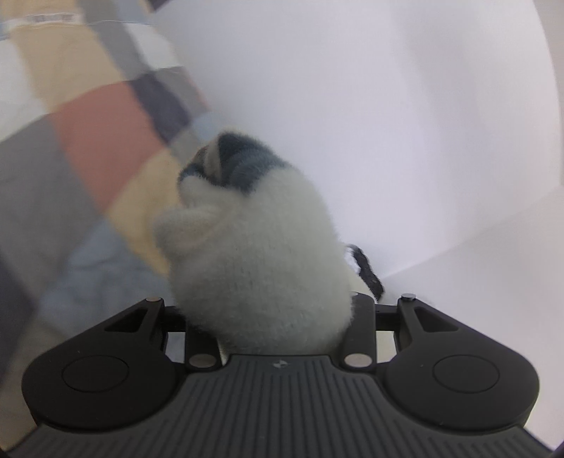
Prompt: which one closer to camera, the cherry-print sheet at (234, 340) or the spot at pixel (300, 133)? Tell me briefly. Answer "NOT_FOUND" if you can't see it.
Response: NOT_FOUND

